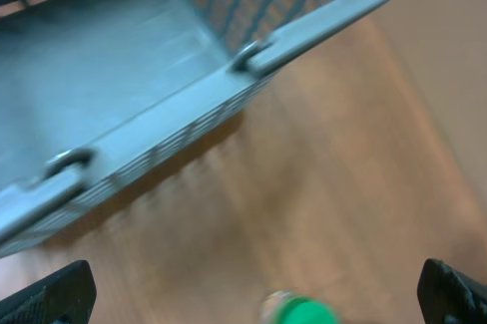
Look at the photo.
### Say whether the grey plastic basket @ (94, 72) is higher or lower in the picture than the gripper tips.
Higher.

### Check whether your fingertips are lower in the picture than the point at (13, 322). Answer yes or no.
No.

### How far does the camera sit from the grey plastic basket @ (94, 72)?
38.4 cm.

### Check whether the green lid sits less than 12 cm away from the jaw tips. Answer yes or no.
No.

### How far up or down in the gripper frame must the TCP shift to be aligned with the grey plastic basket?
0.2 cm up.

